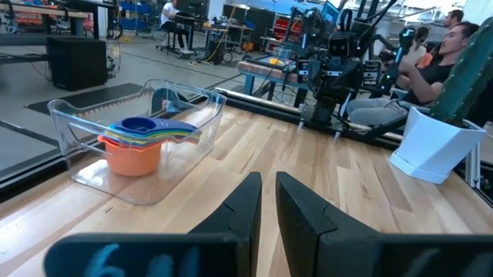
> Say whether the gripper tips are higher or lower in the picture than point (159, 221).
Higher.
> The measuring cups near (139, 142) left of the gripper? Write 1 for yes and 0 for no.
1
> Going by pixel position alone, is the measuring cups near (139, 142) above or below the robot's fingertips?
Above.
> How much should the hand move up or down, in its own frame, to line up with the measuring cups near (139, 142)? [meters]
0.065 m down.
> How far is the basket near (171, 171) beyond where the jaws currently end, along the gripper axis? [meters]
0.279 m.
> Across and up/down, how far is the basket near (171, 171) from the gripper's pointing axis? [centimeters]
14.0 cm left, 13.5 cm down.
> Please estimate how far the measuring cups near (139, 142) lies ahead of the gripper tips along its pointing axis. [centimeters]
22.7 cm.
